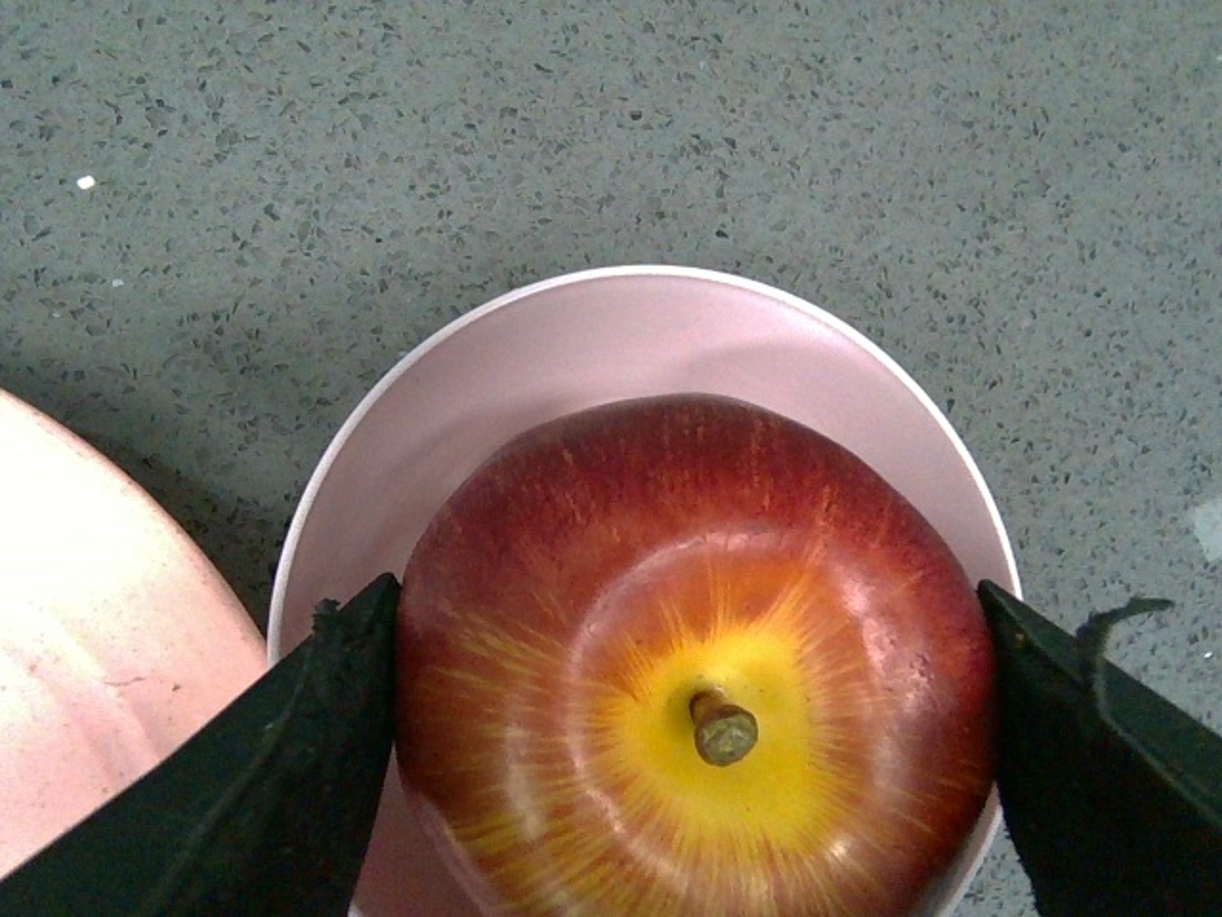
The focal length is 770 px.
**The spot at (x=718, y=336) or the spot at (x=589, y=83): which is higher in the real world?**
The spot at (x=718, y=336)

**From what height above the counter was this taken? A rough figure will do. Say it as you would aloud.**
Sixteen centimetres

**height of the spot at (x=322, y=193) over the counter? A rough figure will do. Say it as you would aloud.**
Zero centimetres

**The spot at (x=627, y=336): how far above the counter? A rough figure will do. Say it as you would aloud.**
Three centimetres

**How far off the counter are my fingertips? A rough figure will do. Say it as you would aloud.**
Six centimetres

